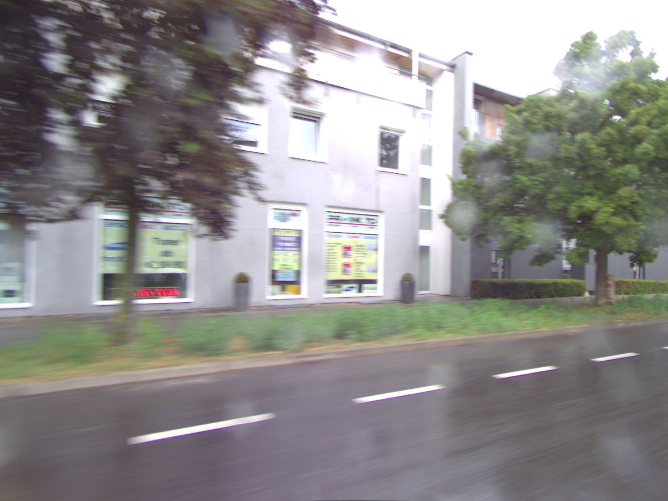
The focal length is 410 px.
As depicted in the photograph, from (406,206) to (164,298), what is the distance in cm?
852

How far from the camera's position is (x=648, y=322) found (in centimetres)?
905

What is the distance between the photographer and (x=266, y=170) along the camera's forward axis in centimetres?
1248

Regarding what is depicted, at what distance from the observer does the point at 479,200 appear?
11467mm

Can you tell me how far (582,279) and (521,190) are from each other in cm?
1075

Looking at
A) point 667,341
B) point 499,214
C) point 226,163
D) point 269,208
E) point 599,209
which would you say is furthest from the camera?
point 269,208

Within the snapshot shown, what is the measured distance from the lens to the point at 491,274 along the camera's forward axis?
16190mm

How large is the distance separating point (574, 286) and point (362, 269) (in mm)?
10558

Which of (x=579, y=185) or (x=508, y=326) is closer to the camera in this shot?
(x=508, y=326)

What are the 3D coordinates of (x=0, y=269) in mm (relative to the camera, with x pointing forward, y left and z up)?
(9924, 7632, -433)

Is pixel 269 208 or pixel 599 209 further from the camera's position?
pixel 269 208

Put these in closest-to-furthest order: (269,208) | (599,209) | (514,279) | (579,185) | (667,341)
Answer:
(667,341) < (599,209) < (579,185) < (269,208) < (514,279)

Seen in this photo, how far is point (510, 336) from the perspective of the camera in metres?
7.38

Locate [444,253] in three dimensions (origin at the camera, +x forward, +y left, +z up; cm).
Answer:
(1699, -465, -13)

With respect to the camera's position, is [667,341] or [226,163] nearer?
[226,163]

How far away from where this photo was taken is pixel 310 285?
13165 mm

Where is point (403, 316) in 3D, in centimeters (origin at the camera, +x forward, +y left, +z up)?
(746, -127, -117)

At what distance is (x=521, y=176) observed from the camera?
9.40 meters

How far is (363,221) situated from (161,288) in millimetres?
6679

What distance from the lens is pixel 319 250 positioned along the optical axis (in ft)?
43.5

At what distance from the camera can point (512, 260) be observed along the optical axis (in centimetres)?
1791

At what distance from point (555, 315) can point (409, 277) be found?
5.42m

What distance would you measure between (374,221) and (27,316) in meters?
9.87
